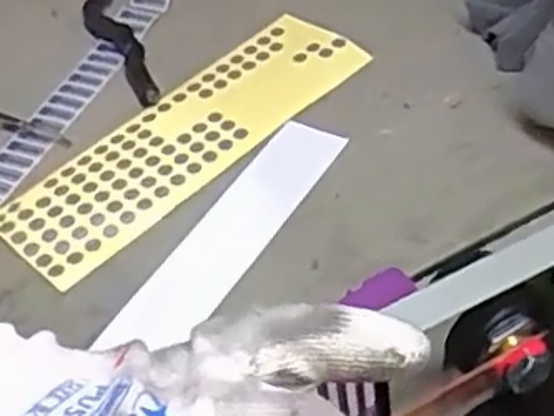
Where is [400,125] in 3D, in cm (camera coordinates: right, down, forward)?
(7.6, -5.1, 57.4)

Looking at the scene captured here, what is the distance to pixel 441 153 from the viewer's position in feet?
1.827

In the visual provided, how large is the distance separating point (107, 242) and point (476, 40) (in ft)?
0.922

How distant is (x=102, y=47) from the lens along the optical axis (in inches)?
26.10

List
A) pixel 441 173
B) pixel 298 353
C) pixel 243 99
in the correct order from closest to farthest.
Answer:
pixel 298 353 → pixel 441 173 → pixel 243 99

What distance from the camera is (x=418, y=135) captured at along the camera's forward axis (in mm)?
567

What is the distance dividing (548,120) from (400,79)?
0.349 ft

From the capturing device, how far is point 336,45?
0.629 metres

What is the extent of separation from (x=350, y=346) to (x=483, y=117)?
0.351 m

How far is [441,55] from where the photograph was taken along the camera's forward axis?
62.1 centimetres

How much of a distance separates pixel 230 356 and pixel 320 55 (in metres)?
0.406

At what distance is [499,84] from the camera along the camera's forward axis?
0.587 m

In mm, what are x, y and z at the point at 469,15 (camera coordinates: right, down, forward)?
(132, -131, 634)

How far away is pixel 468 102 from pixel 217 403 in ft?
1.294

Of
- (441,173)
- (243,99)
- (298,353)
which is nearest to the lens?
(298,353)

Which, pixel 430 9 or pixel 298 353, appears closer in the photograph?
pixel 298 353

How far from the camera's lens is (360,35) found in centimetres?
64.0

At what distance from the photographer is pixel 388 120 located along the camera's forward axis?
1.901 ft

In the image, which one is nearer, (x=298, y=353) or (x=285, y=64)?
(x=298, y=353)

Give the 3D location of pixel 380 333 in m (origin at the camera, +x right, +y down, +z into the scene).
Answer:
(0.028, 0.034, 0.253)

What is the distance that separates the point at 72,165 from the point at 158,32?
0.516 ft

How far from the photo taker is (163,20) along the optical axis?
0.691 metres
